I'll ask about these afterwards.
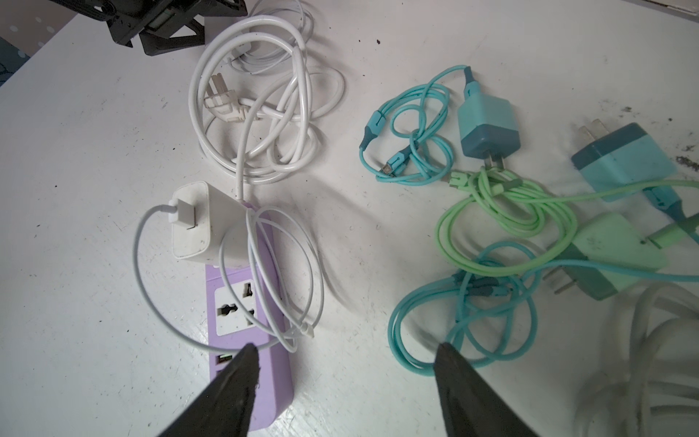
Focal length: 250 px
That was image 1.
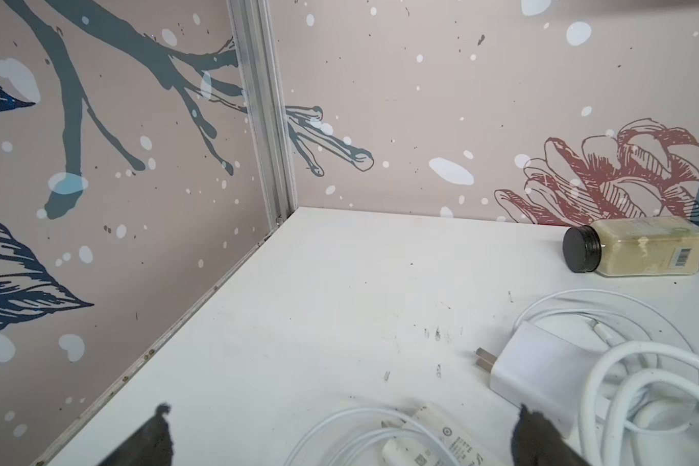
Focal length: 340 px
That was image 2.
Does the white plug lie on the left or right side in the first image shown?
left
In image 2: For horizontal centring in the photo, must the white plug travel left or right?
left
